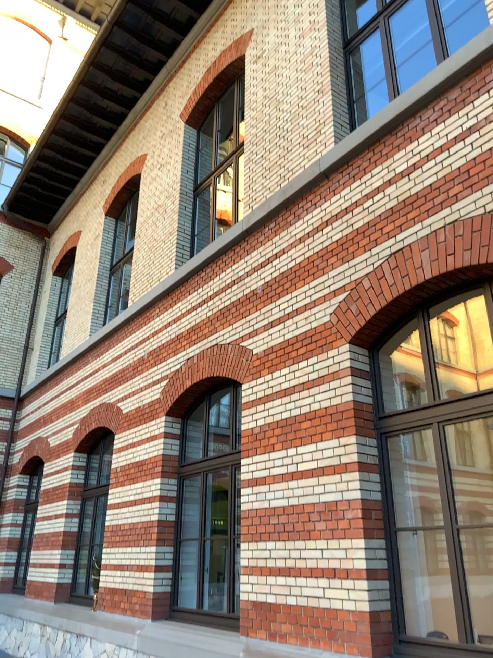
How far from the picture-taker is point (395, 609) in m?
3.96

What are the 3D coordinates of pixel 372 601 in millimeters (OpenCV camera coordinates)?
(927, 2039, 3980)

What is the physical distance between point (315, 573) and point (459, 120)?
3753 millimetres

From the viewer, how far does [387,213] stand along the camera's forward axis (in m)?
4.70

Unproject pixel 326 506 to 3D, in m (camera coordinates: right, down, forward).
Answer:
(0.65, 1.49, 4.42)

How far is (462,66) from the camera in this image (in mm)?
4344

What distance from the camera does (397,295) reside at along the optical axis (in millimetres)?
4383

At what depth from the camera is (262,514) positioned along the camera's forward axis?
498 cm

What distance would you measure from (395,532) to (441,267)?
6.67ft

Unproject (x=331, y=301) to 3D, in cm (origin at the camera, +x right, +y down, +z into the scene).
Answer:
(78, -19, 494)

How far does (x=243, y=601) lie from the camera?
4.89 metres

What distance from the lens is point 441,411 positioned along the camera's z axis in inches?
161

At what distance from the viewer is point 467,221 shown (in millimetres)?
4004

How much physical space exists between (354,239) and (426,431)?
179 cm

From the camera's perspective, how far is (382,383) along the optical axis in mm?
4633

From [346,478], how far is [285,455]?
0.69 meters
